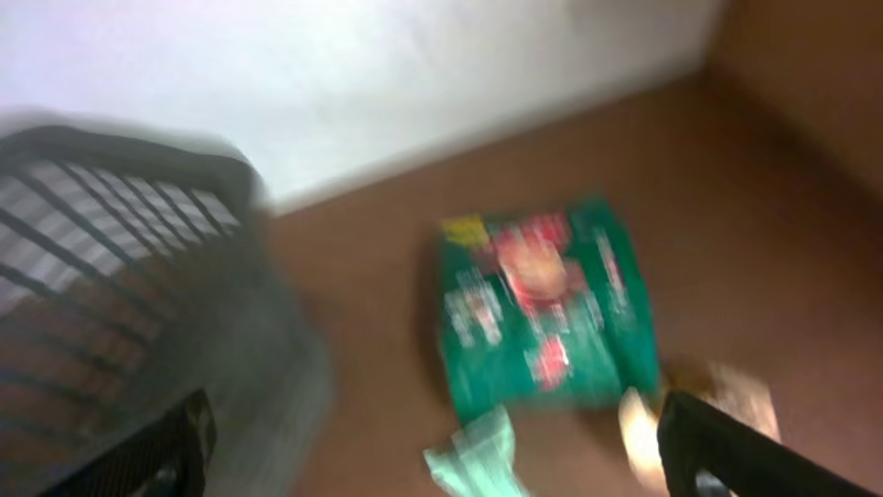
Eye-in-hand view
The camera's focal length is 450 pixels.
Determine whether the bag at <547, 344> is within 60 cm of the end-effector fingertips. Yes
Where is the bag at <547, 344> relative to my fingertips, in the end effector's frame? 9.8 cm to the right, 17.9 cm down, 26.3 cm forward
